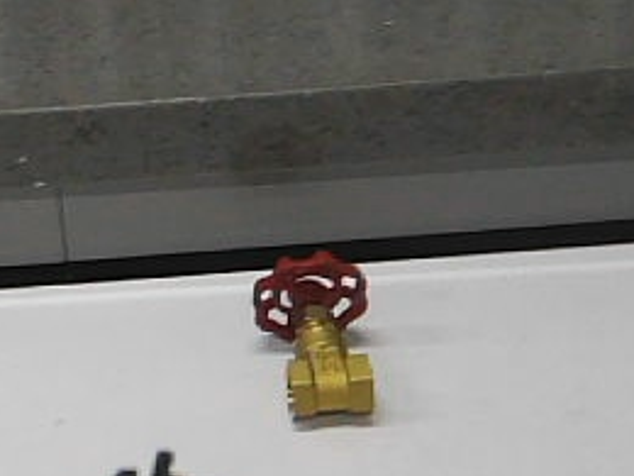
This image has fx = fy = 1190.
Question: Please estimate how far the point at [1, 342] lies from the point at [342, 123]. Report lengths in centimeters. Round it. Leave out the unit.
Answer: 19

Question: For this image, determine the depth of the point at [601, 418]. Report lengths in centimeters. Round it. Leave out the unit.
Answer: 50

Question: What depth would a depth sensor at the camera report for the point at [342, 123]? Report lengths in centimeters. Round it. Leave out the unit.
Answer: 57

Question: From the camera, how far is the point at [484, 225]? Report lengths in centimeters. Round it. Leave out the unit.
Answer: 63

